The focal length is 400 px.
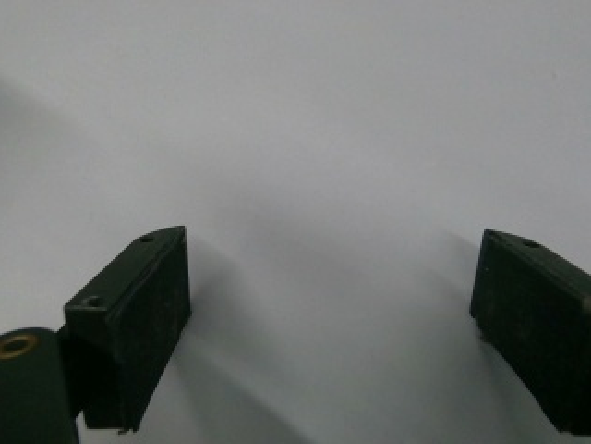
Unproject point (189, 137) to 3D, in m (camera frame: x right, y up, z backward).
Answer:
(-0.035, 0.028, -0.132)

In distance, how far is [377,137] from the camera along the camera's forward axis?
0.437 ft

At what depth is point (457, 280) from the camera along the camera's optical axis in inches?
4.33

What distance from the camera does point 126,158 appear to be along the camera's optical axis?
0.420ft

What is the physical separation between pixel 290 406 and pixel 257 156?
74mm

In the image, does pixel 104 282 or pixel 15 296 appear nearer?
pixel 104 282

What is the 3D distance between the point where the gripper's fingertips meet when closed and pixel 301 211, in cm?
1.3

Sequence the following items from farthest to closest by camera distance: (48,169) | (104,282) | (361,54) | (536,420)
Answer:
(361,54)
(48,169)
(536,420)
(104,282)

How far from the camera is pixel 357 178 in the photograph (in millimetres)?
125

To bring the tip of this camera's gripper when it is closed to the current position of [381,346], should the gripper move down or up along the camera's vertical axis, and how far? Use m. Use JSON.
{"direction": "down", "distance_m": 0.025}

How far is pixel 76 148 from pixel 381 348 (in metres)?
0.11

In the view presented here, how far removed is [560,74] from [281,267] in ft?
0.42

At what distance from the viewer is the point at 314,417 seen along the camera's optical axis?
94mm

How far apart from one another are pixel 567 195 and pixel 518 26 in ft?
0.27

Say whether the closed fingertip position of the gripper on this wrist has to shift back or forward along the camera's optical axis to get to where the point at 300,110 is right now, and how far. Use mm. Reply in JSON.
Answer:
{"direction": "forward", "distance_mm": 26}

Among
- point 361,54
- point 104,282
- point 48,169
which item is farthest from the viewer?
point 361,54

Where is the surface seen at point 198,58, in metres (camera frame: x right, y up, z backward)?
(-0.037, 0.062, -0.151)

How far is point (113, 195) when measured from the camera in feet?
0.40

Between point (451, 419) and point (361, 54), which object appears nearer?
point (451, 419)

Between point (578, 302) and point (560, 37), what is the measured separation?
145mm

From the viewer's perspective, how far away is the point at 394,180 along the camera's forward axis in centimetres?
12.5

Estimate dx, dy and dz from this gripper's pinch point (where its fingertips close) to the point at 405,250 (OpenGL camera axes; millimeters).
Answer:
(23, -2, -2)

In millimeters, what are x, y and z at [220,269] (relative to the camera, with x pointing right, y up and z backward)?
(-21, -13, -111)

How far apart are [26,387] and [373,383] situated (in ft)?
0.24

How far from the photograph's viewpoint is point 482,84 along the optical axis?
14.6 cm

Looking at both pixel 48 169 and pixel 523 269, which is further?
pixel 48 169

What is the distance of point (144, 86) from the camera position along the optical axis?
14.3cm
